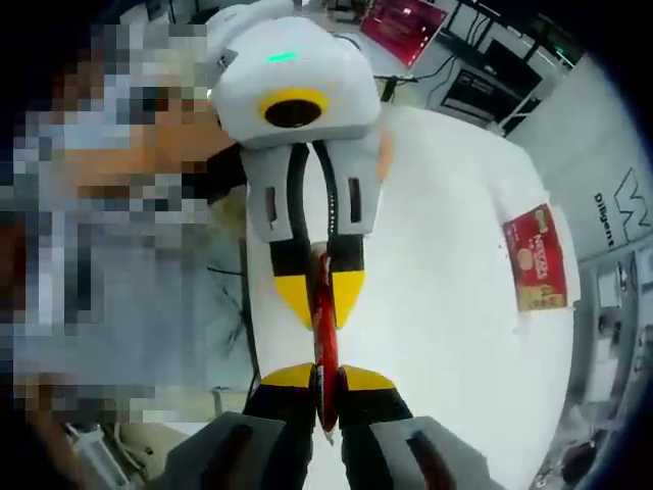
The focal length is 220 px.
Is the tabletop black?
No, it's white.
Which is farther out, the pouch at pixel [322, 337] or the spot at pixel [363, 116]?
the pouch at pixel [322, 337]
Could you work out the distance between the spot at pixel [261, 344] and the spot at pixel [278, 121], in inches?
13.0 inches
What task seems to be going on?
Passing a red packet between two grippers
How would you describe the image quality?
Wide-angle and slightly soft, with part pixelated
The spot at pixel [172, 365] — depth, in inches?
13.3 inches
How much distance separates the camera from the spot at pixel [278, 121], in inches?
3.1 inches
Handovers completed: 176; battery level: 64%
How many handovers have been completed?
176 handovers have been completed.
